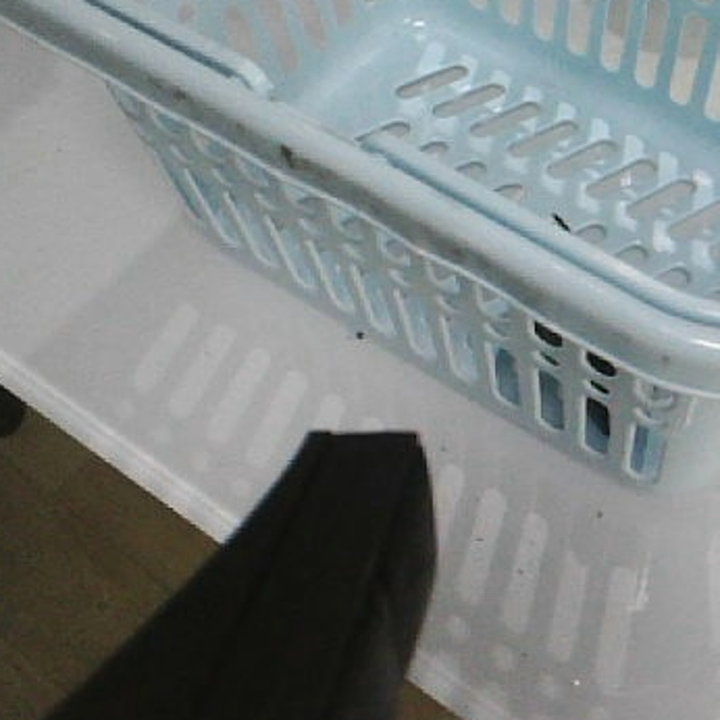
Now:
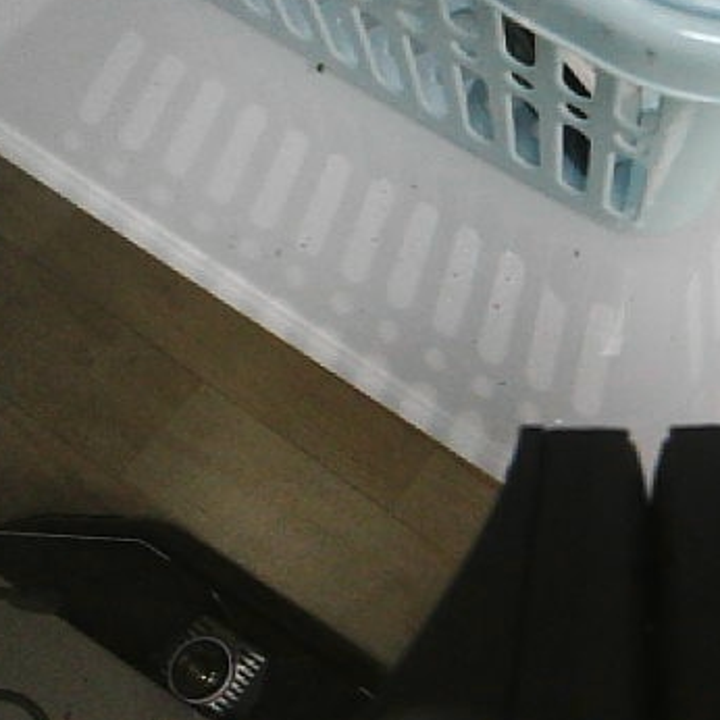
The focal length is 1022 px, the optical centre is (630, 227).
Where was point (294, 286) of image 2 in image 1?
hidden
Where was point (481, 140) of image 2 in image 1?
[509, 405]
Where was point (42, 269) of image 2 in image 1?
[62, 507]
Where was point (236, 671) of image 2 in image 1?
out of view
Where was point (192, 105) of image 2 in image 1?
[238, 372]
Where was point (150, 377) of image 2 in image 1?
hidden
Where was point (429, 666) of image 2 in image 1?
on the gripper
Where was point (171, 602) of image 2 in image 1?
out of view
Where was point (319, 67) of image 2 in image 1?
[359, 335]
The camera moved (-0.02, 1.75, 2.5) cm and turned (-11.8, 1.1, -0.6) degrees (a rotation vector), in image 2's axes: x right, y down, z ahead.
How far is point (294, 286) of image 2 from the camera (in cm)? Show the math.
In image 1: hidden, so can't triangulate
Estimated depth ≈ 37.1 cm
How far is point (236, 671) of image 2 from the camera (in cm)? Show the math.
In image 1: out of view, so can't triangulate
Estimated depth ≈ 102.7 cm
